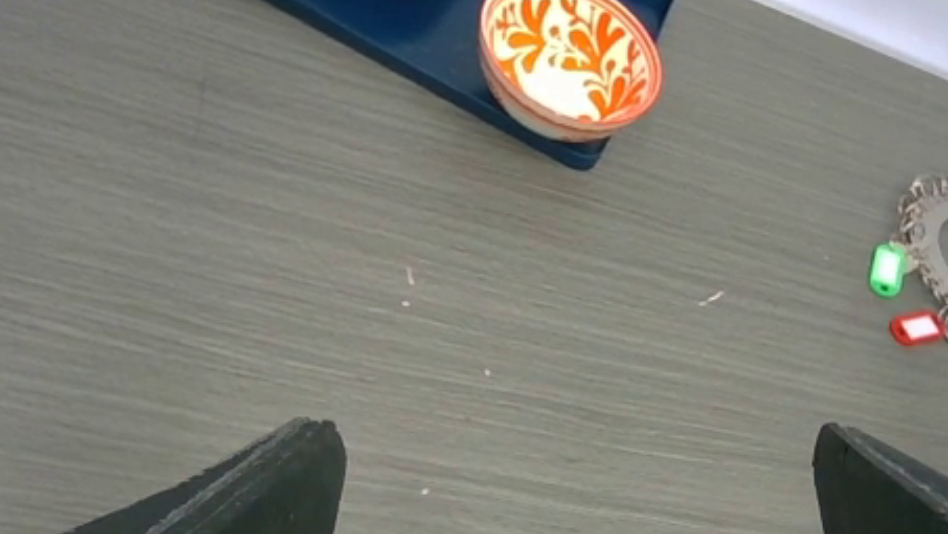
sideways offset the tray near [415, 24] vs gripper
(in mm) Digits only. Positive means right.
-109

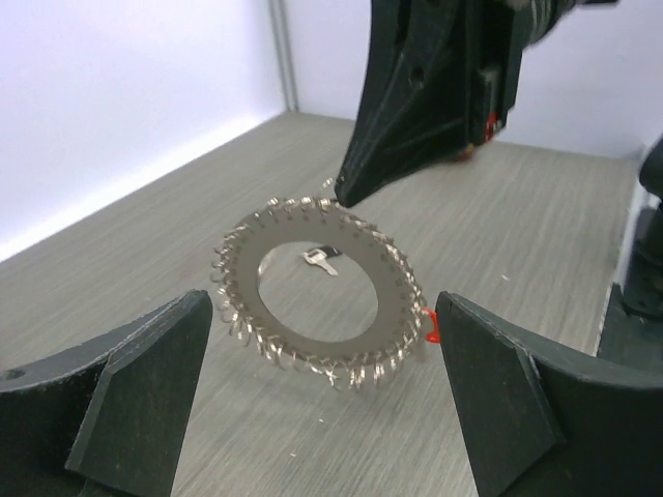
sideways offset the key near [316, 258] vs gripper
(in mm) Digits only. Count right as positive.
-14

